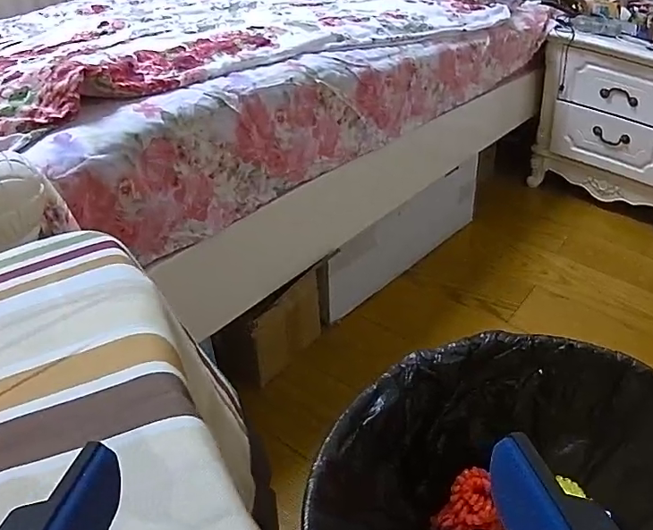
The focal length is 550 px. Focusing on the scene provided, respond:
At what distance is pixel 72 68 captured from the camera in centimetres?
58.8

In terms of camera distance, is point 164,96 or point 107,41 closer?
point 164,96

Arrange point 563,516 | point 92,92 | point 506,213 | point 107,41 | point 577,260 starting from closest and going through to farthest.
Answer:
point 563,516 → point 92,92 → point 107,41 → point 577,260 → point 506,213

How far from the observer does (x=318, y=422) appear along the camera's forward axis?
3.246ft

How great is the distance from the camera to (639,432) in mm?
311

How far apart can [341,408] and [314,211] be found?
37.5cm

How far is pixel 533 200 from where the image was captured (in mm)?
1698

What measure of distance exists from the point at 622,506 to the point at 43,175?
2.000ft

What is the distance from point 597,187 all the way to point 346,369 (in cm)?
109.2

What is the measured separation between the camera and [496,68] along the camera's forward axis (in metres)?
1.31

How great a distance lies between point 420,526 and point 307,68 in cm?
69.3

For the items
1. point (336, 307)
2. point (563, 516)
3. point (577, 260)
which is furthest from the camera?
point (577, 260)

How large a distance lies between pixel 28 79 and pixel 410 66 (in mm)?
684

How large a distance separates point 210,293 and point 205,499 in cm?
64.2

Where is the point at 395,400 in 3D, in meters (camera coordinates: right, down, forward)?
(0.042, 0.080, 0.318)

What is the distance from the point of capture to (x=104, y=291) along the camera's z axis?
0.29 meters

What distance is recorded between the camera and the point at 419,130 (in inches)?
43.80

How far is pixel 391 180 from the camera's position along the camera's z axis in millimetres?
1101

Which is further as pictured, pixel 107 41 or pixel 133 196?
pixel 107 41

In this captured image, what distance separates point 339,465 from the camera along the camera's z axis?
0.28m

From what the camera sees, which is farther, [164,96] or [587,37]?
[587,37]

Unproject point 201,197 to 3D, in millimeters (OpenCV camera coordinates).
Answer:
(-167, -91, 722)

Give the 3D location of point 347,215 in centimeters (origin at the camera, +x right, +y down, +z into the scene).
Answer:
(3.9, -9.2, 102.0)
